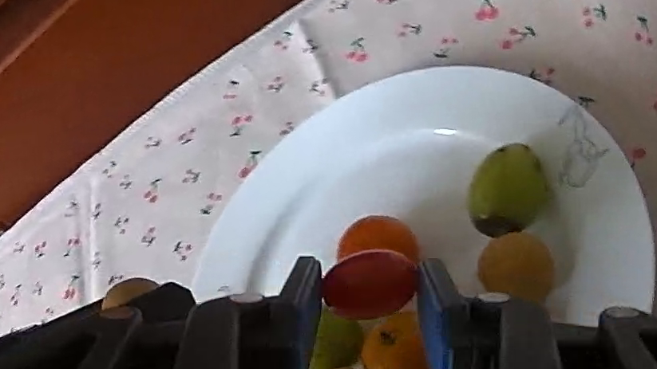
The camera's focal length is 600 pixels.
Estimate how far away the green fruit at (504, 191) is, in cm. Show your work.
Real size ≈ 3.1 cm
Edges: (468, 210), (543, 172)
Size in the image = √((543 - 468)² + (210 - 172)²) = 84 px
Depth = focal length · real size / size in the image = 600 · 3.1 / 84 = 22.1 cm
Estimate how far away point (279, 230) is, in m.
0.28
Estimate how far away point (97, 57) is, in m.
0.36
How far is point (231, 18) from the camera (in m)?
0.38
